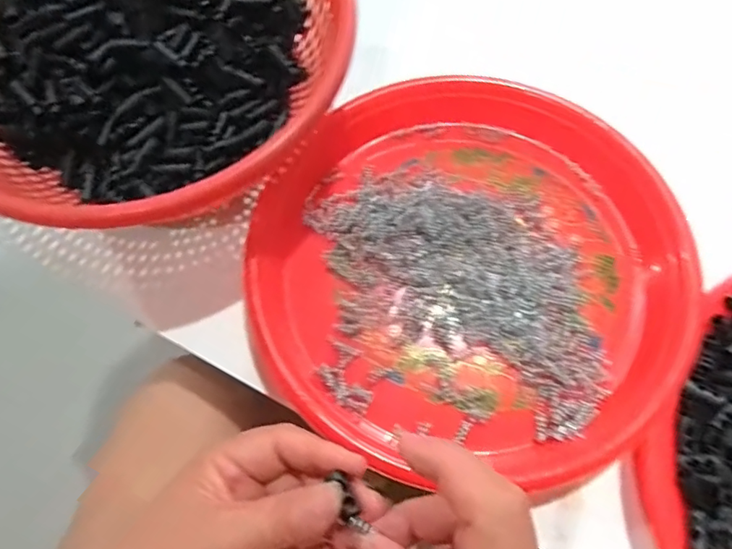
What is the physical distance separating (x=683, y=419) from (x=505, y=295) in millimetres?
108

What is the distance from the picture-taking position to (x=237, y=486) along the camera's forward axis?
0.237 meters

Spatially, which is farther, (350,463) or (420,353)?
(420,353)

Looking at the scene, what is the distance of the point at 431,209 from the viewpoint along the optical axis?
0.344 metres

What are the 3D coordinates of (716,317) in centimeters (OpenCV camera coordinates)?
(18.8, 2.3, 30.0)

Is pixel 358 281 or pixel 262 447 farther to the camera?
pixel 358 281

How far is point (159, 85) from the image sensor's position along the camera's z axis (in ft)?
1.108

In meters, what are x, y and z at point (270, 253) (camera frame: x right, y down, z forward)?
(-0.060, -0.013, 0.334)

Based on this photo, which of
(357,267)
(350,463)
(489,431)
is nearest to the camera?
(350,463)

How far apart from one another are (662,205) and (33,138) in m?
0.393

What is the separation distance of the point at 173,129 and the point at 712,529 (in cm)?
36.5

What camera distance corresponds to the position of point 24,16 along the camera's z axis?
317mm

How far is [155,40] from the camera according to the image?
34.8 cm

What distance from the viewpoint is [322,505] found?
212 millimetres

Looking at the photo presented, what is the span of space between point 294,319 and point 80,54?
0.687 feet

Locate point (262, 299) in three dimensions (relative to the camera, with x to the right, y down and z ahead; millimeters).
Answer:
(-61, 15, 314)

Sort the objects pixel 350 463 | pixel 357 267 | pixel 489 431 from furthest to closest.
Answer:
1. pixel 357 267
2. pixel 489 431
3. pixel 350 463

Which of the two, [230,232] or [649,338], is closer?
[649,338]

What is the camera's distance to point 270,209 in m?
0.337

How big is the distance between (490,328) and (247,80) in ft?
0.721

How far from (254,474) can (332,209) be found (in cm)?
17.5

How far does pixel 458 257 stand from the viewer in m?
0.334

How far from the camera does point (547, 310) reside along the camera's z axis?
321 mm
